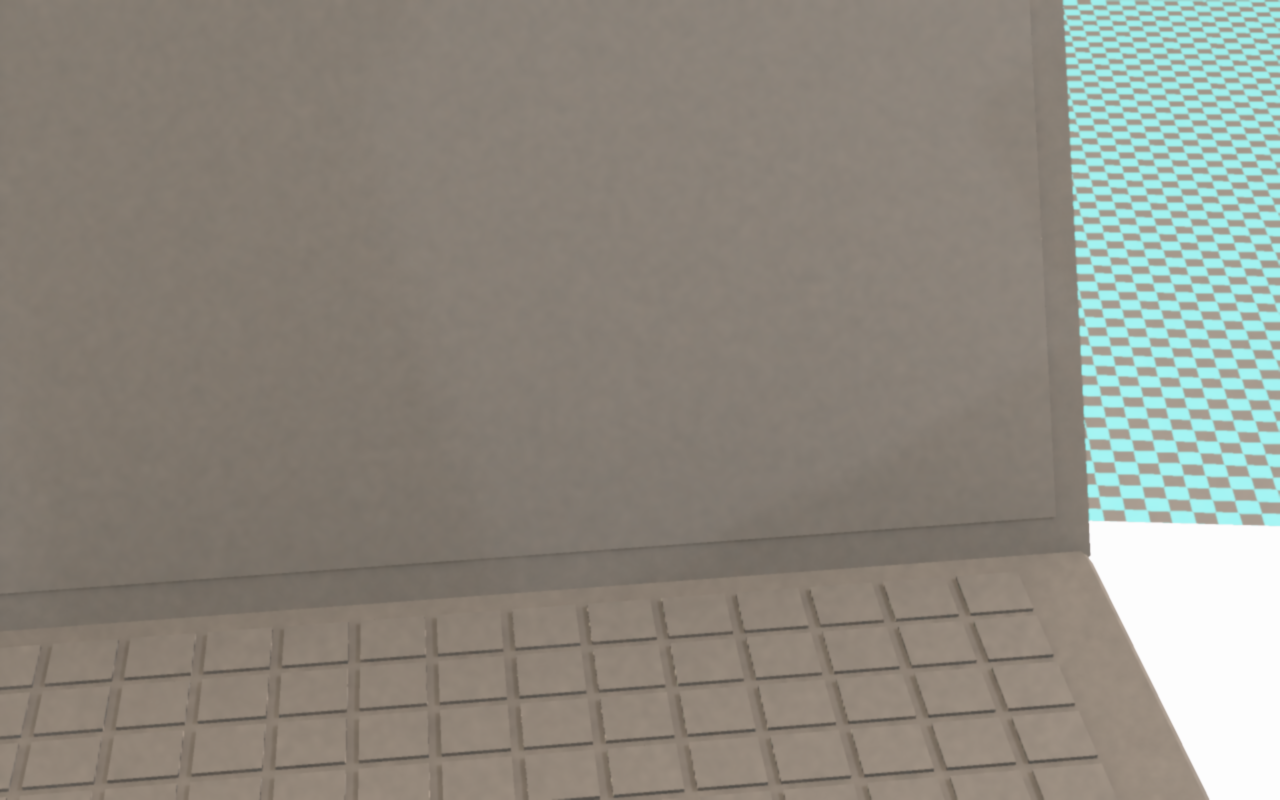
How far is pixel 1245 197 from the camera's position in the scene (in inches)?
102.71

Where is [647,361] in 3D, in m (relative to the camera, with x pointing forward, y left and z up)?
(0.552, -0.002, 0.010)

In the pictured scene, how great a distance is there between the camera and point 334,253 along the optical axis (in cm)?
54.4

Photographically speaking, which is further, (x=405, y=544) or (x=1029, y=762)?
(x=405, y=544)

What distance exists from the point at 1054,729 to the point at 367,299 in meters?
0.20

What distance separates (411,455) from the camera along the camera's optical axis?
0.55 m

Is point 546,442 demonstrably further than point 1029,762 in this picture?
Yes

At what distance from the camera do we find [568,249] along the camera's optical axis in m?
0.55

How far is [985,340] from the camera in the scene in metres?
0.56

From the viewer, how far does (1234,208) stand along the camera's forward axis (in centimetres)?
258.3

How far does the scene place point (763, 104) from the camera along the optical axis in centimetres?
55.0

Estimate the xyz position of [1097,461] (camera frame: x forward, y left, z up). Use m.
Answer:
(2.104, -0.446, -0.060)

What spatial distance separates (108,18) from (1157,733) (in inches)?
12.09

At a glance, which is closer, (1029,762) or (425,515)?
(1029,762)

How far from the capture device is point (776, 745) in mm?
497

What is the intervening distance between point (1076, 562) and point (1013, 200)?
0.312 feet

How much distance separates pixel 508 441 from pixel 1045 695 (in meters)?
0.15

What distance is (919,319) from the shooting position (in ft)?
1.83

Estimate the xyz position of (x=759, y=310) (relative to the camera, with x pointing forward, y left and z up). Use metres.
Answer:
(0.553, -0.031, 0.023)

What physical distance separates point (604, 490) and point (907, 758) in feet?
0.36
